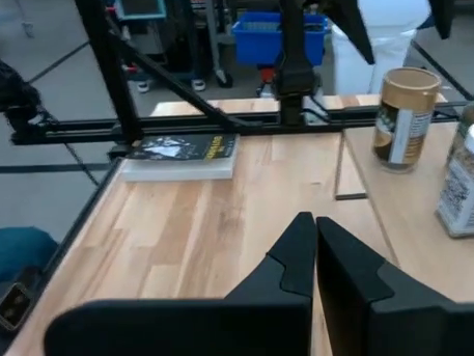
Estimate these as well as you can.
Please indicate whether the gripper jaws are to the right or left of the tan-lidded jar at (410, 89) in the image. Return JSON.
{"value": "left"}

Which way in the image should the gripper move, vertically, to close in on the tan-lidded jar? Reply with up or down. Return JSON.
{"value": "up"}

